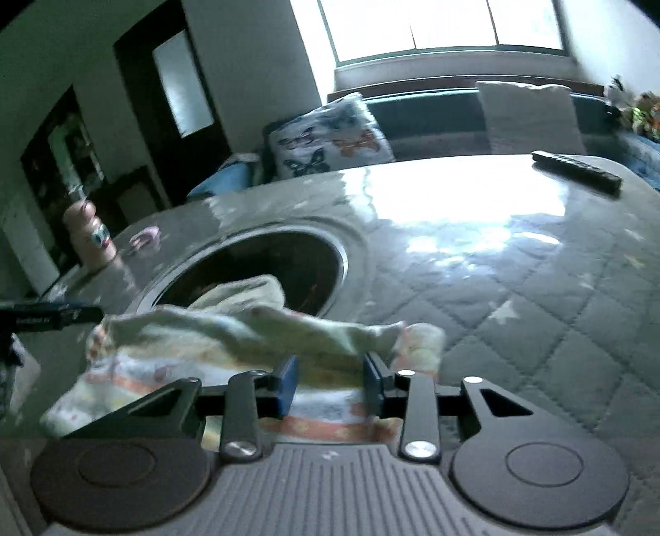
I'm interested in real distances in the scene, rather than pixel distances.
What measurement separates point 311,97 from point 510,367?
2053 mm

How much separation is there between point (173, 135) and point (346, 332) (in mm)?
3012

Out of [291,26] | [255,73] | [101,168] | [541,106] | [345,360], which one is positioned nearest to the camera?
[345,360]

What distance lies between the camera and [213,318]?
20.4cm

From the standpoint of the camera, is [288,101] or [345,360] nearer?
[345,360]

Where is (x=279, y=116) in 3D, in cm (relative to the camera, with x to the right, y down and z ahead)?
(-34.8, -115.1, 185.0)

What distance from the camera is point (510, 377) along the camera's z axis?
0.15 metres

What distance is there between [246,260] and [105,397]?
225mm

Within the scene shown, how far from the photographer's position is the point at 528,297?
18.9cm

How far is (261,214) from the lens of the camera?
0.46 metres

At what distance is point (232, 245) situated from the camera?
396 mm

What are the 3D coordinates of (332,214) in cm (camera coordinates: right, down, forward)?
(0.3, -9.0, 38.4)

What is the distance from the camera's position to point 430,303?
0.704ft

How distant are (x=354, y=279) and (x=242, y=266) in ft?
0.48

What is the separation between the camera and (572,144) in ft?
3.76

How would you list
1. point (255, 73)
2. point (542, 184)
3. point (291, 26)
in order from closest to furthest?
point (542, 184) → point (291, 26) → point (255, 73)

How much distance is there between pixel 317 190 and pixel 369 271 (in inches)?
10.57

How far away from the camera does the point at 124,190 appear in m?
2.49

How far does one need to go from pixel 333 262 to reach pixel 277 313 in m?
0.13

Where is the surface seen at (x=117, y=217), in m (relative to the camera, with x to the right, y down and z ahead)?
(-2.330, -0.745, 2.711)

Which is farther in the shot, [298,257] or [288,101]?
[288,101]

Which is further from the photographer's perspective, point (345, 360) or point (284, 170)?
point (284, 170)

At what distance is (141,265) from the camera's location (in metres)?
0.44
